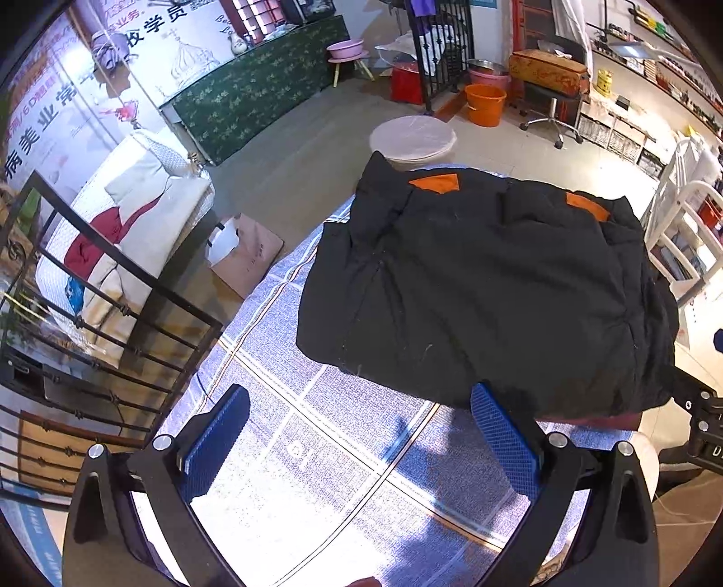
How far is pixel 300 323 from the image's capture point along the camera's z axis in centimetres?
29.3

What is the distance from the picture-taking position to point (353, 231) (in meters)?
0.30

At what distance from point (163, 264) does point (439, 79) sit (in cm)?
210.2

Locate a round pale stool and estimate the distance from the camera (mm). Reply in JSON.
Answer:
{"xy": [412, 138], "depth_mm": 857}

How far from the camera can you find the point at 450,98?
1.59 m

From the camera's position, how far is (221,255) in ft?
3.12

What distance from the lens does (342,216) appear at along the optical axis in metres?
0.51

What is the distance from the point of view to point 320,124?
1788 mm

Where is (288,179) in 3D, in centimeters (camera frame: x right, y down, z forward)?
(-43.9, -75.3, 153.7)

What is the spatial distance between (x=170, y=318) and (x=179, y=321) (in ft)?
0.29

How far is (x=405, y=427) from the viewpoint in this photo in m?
0.33

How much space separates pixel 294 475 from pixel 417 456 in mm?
181

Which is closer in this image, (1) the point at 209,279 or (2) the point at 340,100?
(1) the point at 209,279

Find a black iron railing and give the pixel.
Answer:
(104,294)

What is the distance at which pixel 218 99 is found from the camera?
1500 mm

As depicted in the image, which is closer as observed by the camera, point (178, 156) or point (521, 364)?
point (521, 364)

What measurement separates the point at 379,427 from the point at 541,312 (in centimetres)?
24.9

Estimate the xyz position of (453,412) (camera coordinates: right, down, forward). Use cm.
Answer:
(12.2, 14.4, 32.5)

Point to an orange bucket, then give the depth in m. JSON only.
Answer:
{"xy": [486, 104], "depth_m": 1.392}

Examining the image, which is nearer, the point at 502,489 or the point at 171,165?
the point at 502,489
